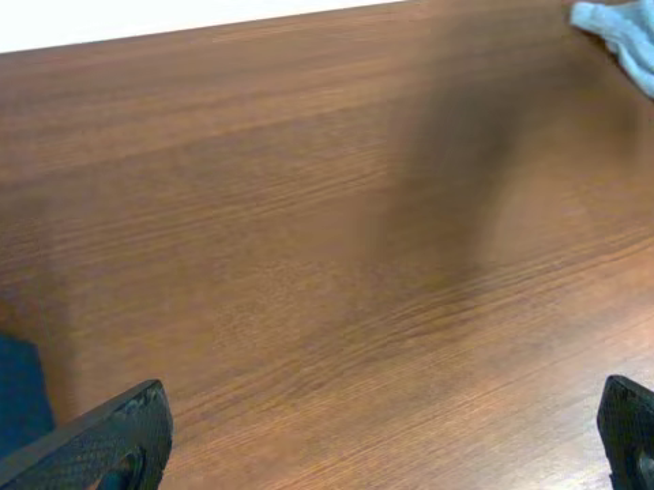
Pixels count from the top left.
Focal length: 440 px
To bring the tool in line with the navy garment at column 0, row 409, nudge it left.
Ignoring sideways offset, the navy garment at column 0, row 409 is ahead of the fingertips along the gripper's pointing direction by 0.142 m.
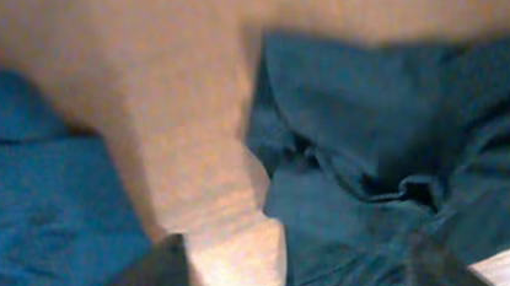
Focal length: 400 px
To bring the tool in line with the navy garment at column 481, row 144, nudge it right.
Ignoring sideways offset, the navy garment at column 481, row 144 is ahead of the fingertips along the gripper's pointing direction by 0.191 m.
